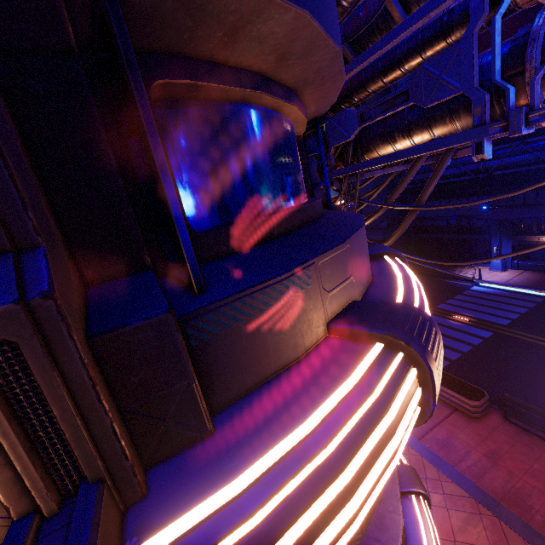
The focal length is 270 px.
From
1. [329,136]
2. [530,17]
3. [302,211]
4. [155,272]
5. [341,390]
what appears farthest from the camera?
[530,17]

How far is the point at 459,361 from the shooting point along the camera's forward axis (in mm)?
15125

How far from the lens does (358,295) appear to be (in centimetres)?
268

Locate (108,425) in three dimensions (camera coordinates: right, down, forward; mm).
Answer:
(-675, 629, 1122)

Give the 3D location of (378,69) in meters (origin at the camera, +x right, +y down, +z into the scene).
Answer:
(2.39, -4.57, 6.13)

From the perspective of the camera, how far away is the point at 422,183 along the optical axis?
27.8 metres

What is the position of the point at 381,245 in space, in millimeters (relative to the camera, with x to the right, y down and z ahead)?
(1713, -420, 4266)

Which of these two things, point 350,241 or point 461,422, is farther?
point 461,422

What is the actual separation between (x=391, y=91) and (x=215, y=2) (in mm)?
32042

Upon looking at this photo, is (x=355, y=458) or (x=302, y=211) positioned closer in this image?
(x=355, y=458)

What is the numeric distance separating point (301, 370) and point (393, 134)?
21.5 ft

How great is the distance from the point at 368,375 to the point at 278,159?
2297 mm

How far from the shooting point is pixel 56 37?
1.34m

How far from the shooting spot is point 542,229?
22.0m

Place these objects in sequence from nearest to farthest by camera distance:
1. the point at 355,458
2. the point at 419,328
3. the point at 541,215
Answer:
the point at 355,458 < the point at 419,328 < the point at 541,215

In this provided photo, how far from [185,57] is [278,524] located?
2.66 metres

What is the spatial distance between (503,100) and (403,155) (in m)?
1.69

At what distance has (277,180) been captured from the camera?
2885 mm

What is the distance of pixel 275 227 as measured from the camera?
2525 mm

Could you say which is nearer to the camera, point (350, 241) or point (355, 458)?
point (355, 458)

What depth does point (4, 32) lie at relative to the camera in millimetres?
1249

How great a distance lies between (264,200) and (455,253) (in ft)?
108

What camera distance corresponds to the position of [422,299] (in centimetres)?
269
